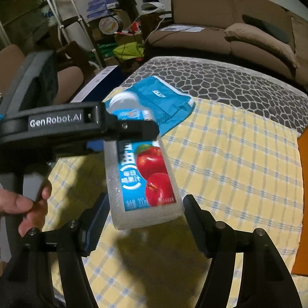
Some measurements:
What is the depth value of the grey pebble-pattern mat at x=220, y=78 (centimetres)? Around 37.5 cm.
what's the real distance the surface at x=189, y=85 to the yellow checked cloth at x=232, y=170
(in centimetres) Somewhere around 26.8 cm.
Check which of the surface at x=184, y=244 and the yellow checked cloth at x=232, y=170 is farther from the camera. It would be the yellow checked cloth at x=232, y=170.
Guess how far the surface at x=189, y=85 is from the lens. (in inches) The surface at x=189, y=85 sits about 14.7 in away.
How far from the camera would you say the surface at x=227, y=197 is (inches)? 8.0 in from the camera.
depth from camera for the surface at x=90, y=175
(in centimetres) I'd estimate 26.7 cm.
